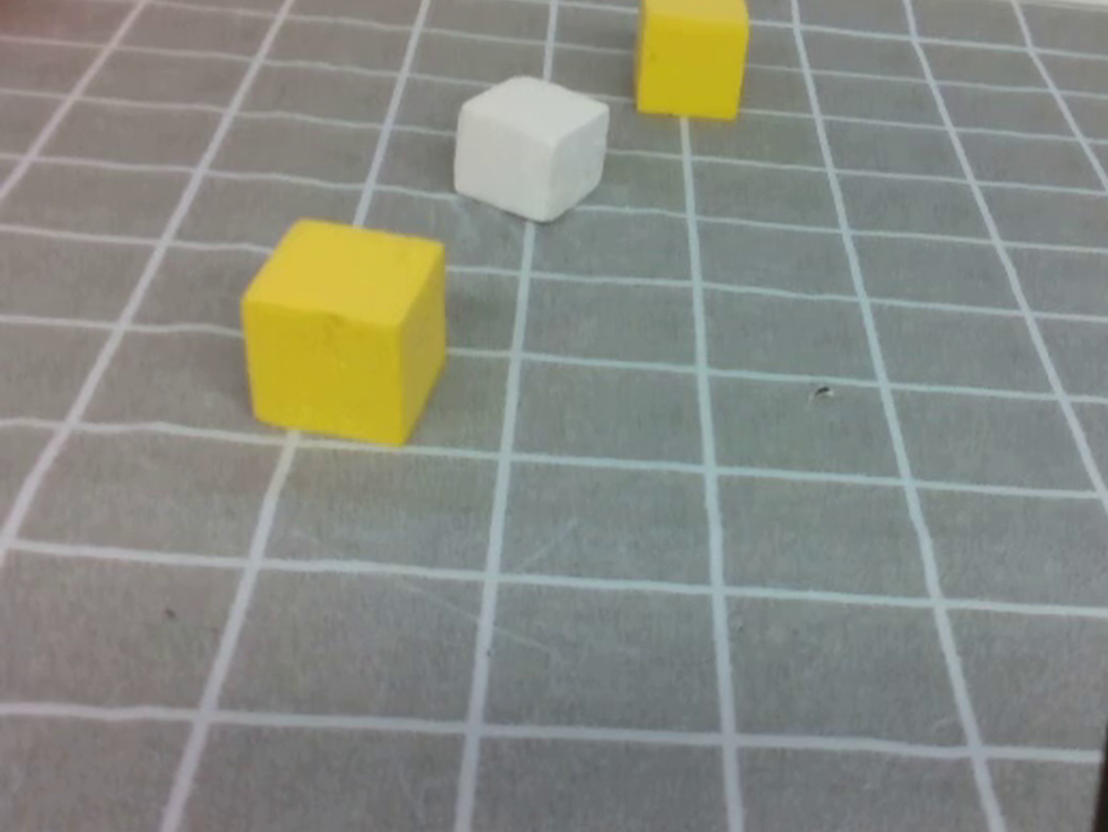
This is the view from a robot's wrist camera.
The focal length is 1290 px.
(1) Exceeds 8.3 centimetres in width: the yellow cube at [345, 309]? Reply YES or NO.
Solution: NO
